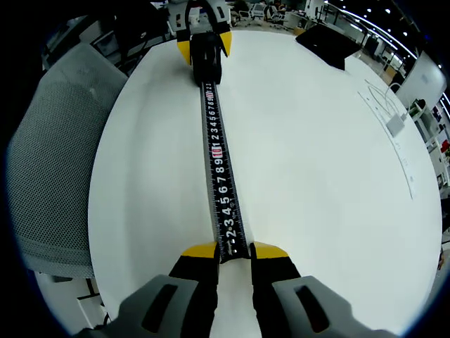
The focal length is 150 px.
- What's the camera depth reading for the tape measure? Reply in plain English.
- About 13.2 centimeters.
- Measure the width of the tape measure from the image. Reply in plain English.
- Somewhere near 2.5 centimeters.
